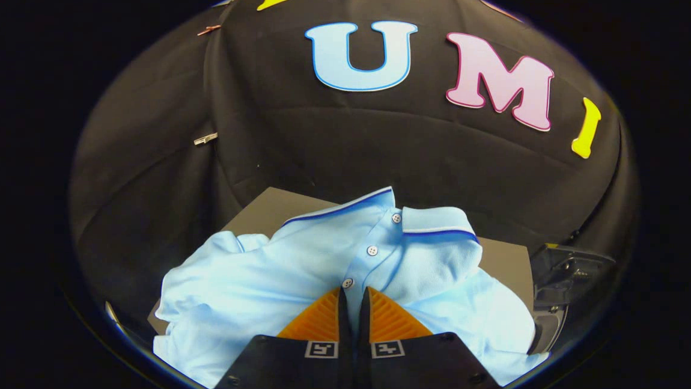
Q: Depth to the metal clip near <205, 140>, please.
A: Depth: 63.0 cm.
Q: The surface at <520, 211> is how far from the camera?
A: I'd say 54.2 cm.
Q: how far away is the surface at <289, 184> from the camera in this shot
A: That's 84.3 cm.
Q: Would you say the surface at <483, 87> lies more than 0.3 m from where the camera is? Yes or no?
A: Yes
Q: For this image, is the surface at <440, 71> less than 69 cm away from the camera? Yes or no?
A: Yes
